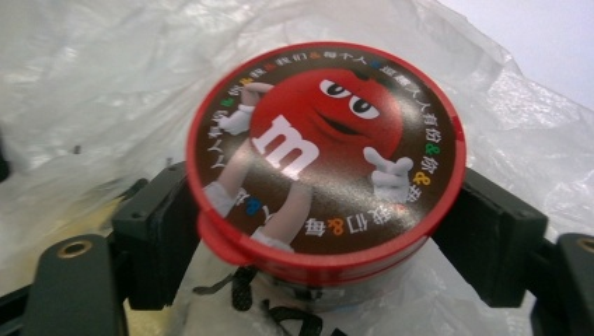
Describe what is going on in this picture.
A container with a red-rimmed lid showing a red cartoon candy character sits between two black gripper fingers. Crumpled, translucent plastic is spread out around and beneath it, with some dark printed markings visible.
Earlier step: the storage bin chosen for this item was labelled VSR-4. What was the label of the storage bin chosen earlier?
VSR-4
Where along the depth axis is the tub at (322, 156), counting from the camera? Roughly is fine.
6 centimeters
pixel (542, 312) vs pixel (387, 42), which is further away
pixel (387, 42)
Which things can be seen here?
A lidded candy container, crumpled plastic, and black gripper fingers
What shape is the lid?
Round
